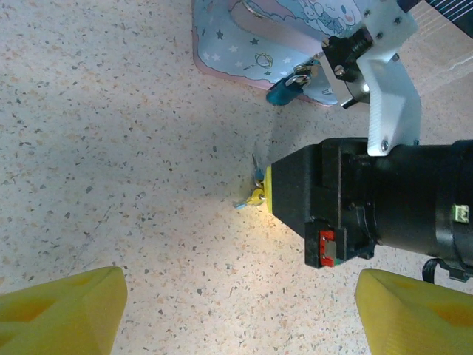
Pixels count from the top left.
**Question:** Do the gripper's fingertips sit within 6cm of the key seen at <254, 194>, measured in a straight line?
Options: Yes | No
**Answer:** No

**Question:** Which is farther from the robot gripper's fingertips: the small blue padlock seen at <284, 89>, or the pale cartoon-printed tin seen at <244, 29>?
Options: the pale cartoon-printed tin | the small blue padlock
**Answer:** the small blue padlock

